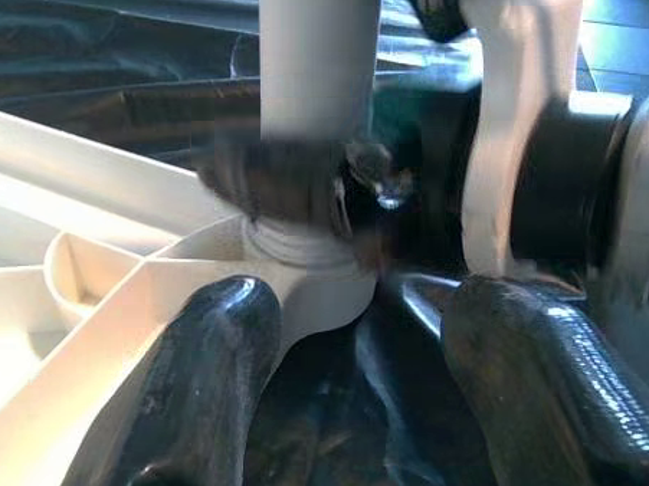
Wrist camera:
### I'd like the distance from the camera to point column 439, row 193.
15.0 centimeters

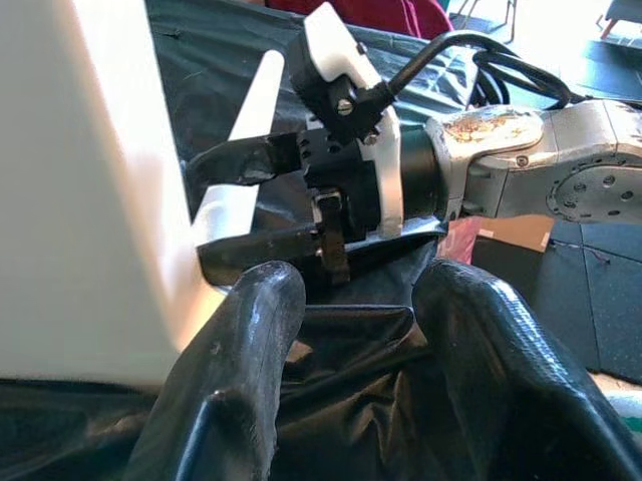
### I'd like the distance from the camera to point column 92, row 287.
15.5 centimeters

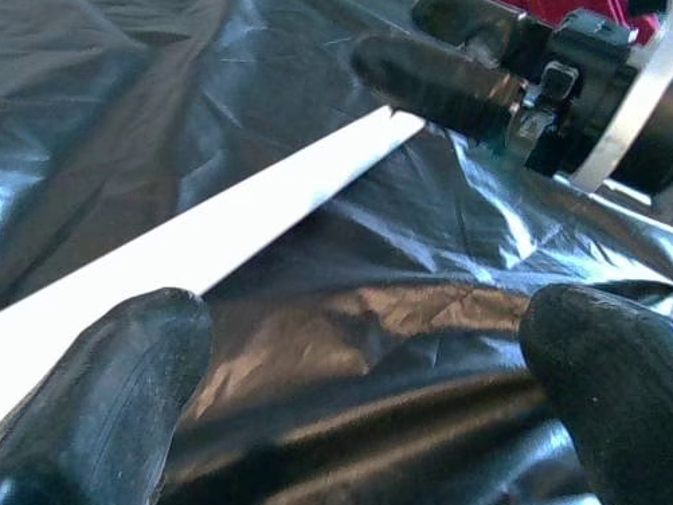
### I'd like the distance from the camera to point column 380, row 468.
18.3 centimeters

